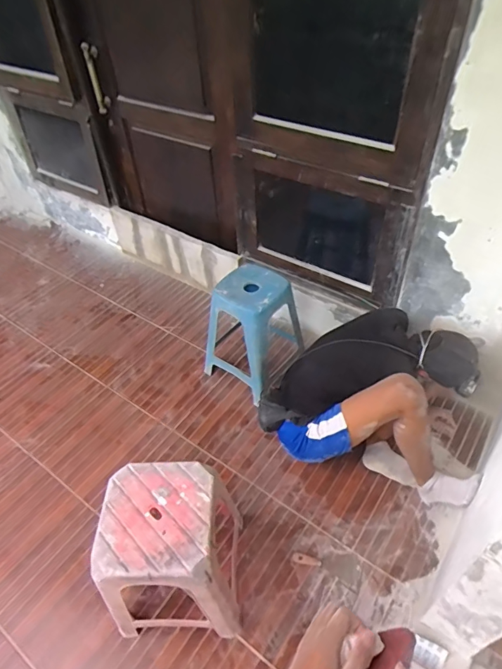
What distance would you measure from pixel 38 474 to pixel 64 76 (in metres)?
1.842

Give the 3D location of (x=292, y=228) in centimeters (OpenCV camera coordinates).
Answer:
(18.1, -46.5, 193.5)

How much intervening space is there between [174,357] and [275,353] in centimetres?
46.1

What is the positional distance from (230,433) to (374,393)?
0.658m

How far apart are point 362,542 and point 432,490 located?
28.8cm

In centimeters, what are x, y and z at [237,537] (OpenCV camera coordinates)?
(-4.2, 66.5, 143.8)

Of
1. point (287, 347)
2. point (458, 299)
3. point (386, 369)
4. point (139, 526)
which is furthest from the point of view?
point (287, 347)

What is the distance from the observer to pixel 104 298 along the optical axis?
2.247 meters

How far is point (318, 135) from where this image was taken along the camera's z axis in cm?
150.3

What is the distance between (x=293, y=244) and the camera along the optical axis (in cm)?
200.5

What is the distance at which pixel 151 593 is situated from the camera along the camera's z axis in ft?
4.499

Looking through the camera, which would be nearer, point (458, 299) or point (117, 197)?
point (458, 299)

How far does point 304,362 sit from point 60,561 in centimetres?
103.8

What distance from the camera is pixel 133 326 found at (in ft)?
7.059

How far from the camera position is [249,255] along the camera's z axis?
6.601 feet

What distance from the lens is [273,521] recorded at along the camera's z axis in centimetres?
150.3

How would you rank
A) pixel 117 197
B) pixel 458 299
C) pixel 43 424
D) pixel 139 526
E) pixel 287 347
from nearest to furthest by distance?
pixel 139 526, pixel 458 299, pixel 43 424, pixel 287 347, pixel 117 197

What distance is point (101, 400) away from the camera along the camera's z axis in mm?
1874

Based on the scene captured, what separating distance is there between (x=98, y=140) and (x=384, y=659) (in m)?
2.401

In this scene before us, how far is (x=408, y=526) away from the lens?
1461 millimetres

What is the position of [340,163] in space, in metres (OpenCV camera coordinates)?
(0.301, -0.576, 1.481)

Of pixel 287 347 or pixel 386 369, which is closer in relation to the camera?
pixel 386 369

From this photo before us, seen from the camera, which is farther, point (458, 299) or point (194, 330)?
point (194, 330)
